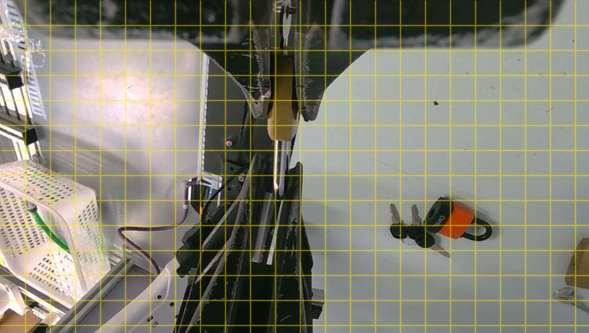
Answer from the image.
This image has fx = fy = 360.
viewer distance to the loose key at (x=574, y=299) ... 18.1 inches.
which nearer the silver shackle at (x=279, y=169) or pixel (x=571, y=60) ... The silver shackle at (x=279, y=169).
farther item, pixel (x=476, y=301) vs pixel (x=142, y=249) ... Pixel (x=142, y=249).
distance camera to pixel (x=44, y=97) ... 24.2 inches.
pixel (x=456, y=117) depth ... 15.5 inches.
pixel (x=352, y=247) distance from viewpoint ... 21.4 inches.
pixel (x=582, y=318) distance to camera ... 18.4 inches.
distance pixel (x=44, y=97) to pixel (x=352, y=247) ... 23.5 inches.
